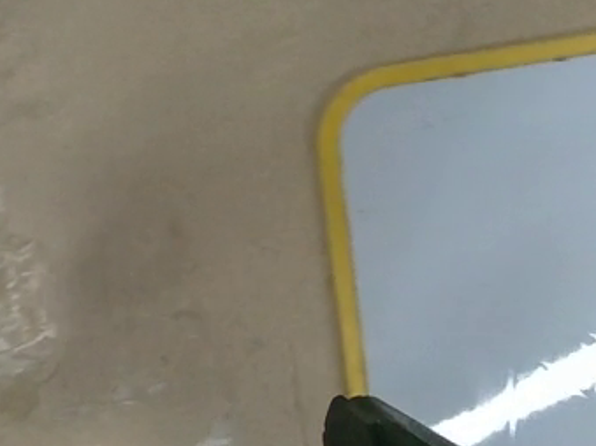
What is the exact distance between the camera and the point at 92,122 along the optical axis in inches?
8.57

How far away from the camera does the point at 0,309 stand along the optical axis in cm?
21.8

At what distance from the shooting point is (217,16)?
21.9 cm

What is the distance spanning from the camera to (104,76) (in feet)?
0.71

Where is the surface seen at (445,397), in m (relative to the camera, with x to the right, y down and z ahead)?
(0.042, 0.052, 0.231)

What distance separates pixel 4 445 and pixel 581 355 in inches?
6.88

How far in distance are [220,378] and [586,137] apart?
0.404ft

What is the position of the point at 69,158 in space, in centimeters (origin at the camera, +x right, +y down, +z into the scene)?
(-6.8, -1.9, 21.8)

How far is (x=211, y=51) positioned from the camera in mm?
220

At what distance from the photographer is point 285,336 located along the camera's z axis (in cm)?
22.7

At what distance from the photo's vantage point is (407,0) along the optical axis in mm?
224

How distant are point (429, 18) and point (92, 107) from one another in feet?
0.32

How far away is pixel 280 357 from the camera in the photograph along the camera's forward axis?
227 millimetres

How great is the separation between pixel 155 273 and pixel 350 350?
0.203ft

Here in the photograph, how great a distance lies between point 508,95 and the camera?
8.91 inches

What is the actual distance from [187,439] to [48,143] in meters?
0.10

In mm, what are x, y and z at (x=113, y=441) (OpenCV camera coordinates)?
(-57, 68, 224)

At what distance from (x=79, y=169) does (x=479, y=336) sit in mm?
126
